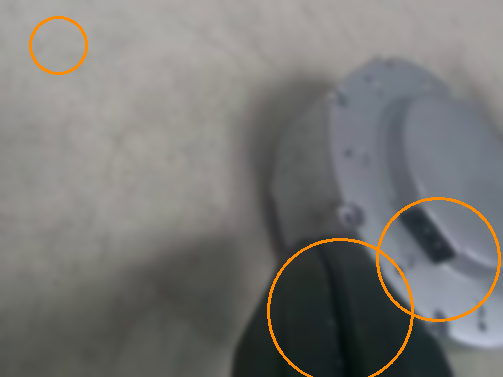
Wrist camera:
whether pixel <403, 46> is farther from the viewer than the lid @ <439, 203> yes
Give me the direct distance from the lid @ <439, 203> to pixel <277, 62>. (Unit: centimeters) roughly 8.2 cm
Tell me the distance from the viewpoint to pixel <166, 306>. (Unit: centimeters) About 10.9 cm from the camera.
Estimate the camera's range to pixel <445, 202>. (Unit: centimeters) That's 12.5 cm.
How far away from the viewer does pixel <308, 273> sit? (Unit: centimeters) Roughly 7.6 cm from the viewpoint.
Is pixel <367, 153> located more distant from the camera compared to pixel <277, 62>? no
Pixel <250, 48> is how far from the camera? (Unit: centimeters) It's roughly 16.4 cm from the lens.
